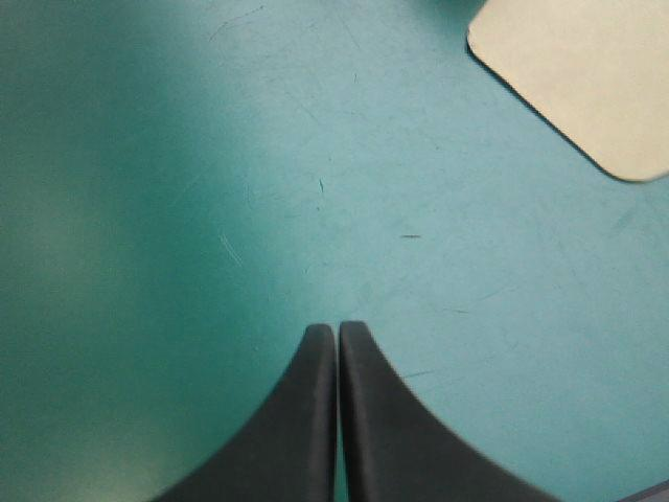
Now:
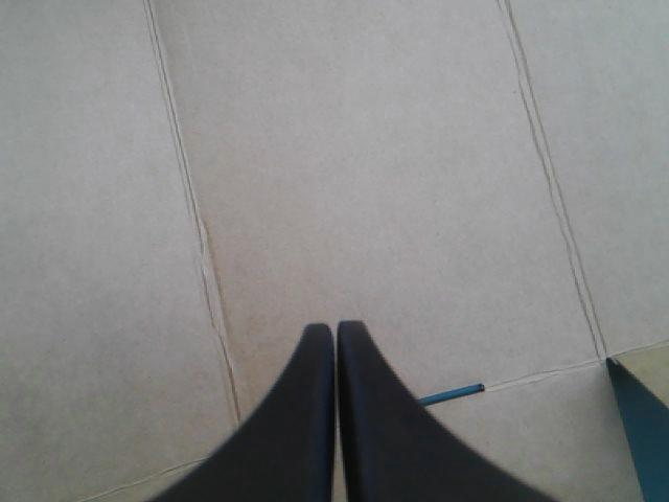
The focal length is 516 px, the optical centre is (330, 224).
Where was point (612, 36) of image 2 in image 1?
out of view
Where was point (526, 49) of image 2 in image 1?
out of view
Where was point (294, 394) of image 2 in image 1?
on the gripper
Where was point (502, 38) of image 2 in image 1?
out of view
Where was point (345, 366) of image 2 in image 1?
on the gripper
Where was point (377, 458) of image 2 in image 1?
on the gripper
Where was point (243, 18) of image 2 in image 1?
out of view
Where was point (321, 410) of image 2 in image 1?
on the gripper
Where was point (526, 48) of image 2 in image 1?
out of view
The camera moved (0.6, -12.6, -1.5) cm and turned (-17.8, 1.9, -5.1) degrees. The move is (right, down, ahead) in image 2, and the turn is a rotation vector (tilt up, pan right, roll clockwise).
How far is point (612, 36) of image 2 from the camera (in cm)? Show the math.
In image 1: out of view, so can't triangulate
Depth ≈ 27.3 cm
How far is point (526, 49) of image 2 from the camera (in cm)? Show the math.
In image 1: out of view, so can't triangulate
Depth ≈ 27.1 cm
